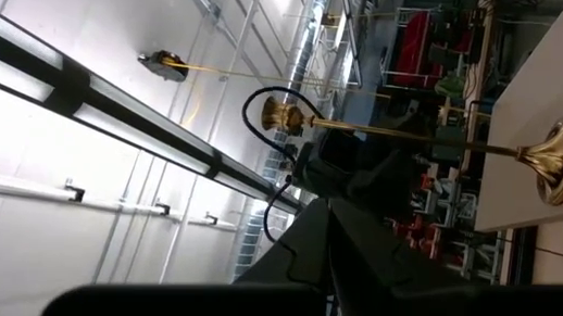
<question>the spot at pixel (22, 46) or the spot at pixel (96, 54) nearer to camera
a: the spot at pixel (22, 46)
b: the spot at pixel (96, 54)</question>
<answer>a</answer>
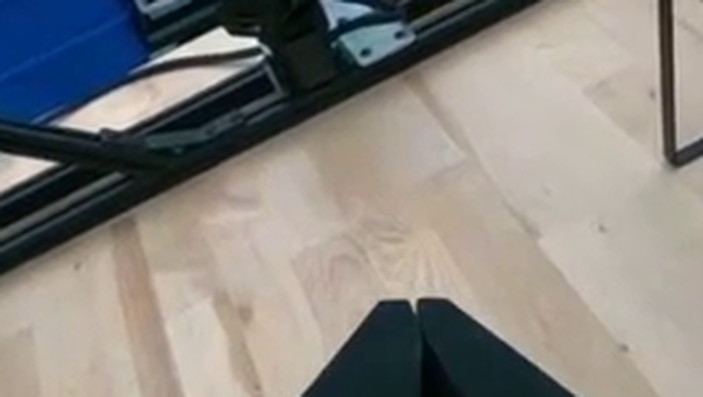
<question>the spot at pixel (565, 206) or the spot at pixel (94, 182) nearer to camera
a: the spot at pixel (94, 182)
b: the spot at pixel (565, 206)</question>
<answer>b</answer>
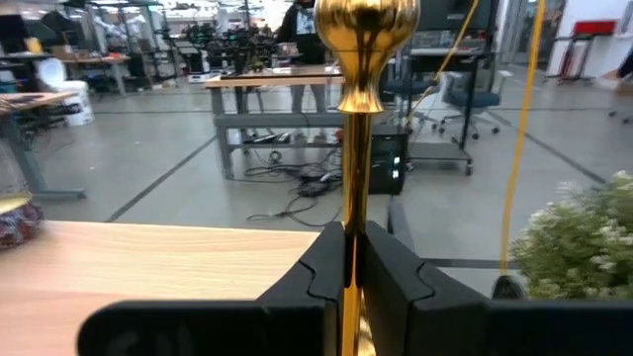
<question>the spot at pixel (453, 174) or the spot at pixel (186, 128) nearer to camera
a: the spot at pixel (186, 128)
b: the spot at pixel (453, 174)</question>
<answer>b</answer>
